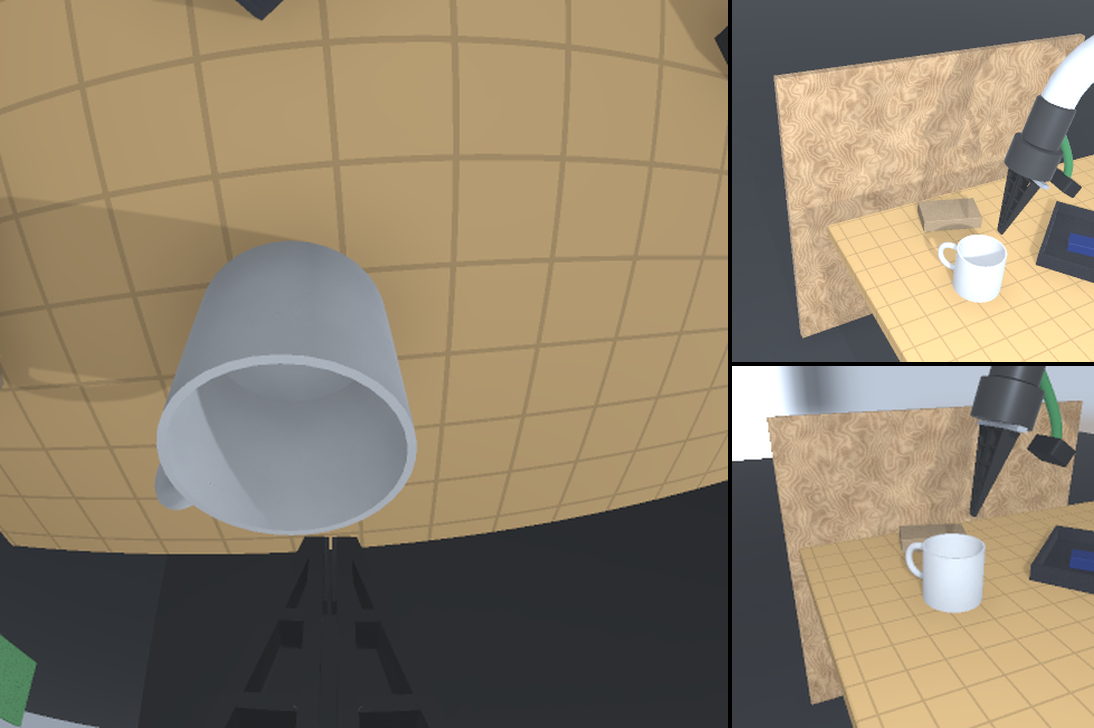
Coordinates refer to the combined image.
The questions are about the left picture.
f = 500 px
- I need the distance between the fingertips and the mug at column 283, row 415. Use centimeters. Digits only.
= 12.4
